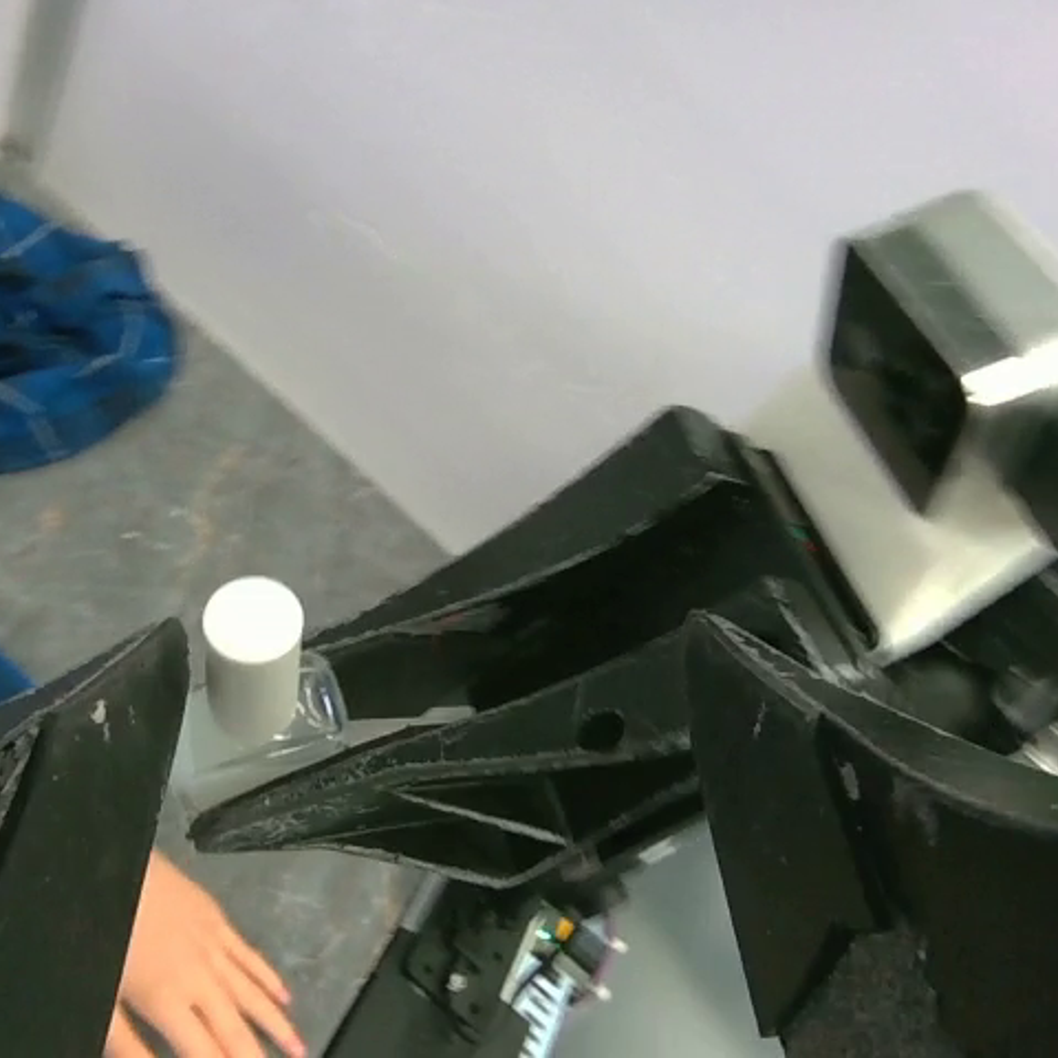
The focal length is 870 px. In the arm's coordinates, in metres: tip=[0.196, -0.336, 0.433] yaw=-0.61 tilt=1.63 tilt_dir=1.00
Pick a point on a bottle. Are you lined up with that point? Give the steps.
Bottle: at (267, 715)
Going straight down, the gripper lands at: (353, 725)
Error right in the picture ≈ -0.021 m
Error up in the picture ≈ -0.010 m
Picture right, in the arm's axes = (cos(yaw), sin(yaw)) = (cos(-0.61), sin(-0.61)) = (0.820, -0.573)
Picture up, in the arm's axes = (-sin(yaw), cos(yaw)) = (0.573, 0.820)
Move = error right × picture right + error up × picture up = -0.021 × (0.820, -0.573) + (-0.010) × (0.573, 0.820) = (-0.023, 0.004) m
New position = tip + move = (0.196, -0.336) + (-0.023, 0.004) = (0.173, -0.332) m
Distance to move = √((-0.023)² + 0.004²) = 0.023 m
Lined up (within 0.02 m)? 0.023 ≥ 0.02, so no
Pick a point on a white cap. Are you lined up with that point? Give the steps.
White cap: at (252, 618)
Going straight down, the gripper lands at: (353, 725)
Error right in the picture ≈ -0.031 m
Error up in the picture ≈ -0.006 m, ignoring height (the point only appears above the landing spot because of the viewpoint)
Picture right, in the arm's axes = (cos(yaw), sin(yaw)) = (cos(-0.61), sin(-0.61)) = (0.820, -0.573)
Picture up, in the arm's axes = (-sin(yaw), cos(yaw)) = (0.573, 0.820)
Move = error right × picture right + error up × picture up = -0.031 × (0.820, -0.573) + (-0.006) × (0.573, 0.820) = (-0.029, 0.013) m
New position = tip + move = (0.196, -0.336) + (-0.029, 0.013) = (0.167, -0.323) m
Distance to move = √((-0.029)² + 0.013²) = 0.032 m
Lined up (within 0.02 m)? 0.032 ≥ 0.02, so no
